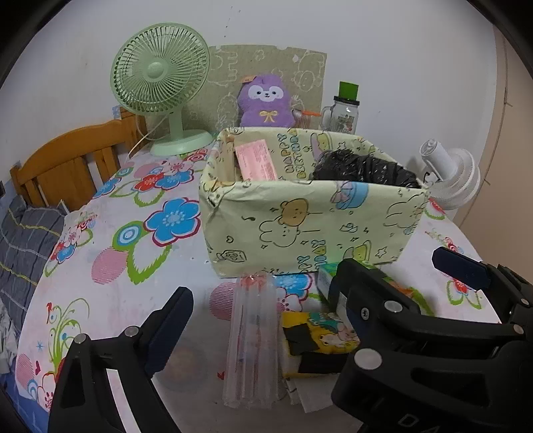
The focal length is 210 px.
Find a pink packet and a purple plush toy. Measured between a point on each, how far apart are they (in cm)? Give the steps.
Pink packet: at (257, 162), depth ≈ 23.6 cm
Purple plush toy: at (266, 103), depth ≈ 43.8 cm
Offset in the image plane ≈ 23.7 cm
Depth offset = 43.8 - 23.6 = 20.2 cm
Total distance = √(offset in the image plane² + depth offset²) = √(23.7² + 20.2²) = 31.1 cm
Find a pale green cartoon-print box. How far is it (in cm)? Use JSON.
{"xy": [300, 220], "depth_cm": 14.3}
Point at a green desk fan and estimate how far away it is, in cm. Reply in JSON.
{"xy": [160, 77], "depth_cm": 26.8}
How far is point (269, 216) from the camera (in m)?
0.136
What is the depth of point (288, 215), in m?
0.138
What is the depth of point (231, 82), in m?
0.476
